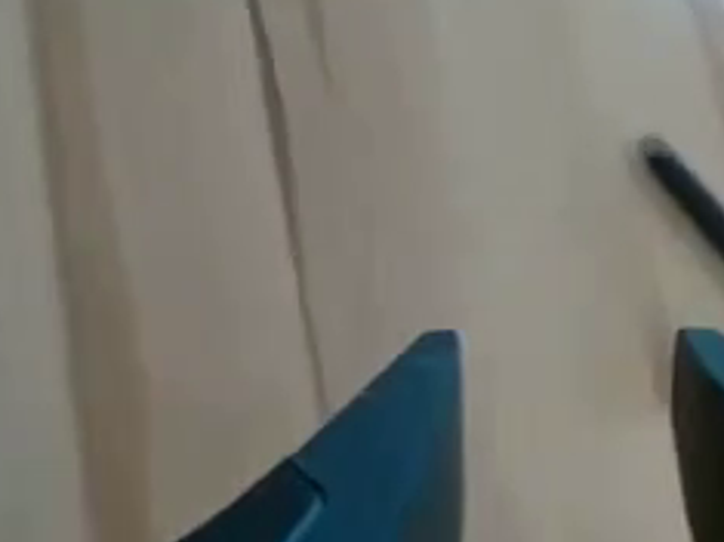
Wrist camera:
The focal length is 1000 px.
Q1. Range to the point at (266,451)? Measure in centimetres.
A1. ~18.9 cm

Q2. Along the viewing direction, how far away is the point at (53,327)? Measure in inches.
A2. ~7.3 in

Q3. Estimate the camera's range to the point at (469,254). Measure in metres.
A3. ~0.213 m

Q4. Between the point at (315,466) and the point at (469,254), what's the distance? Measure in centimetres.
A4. ~14.3 cm

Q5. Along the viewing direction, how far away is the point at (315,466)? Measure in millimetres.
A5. ~74 mm

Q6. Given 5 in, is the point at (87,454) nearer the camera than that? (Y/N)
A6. N

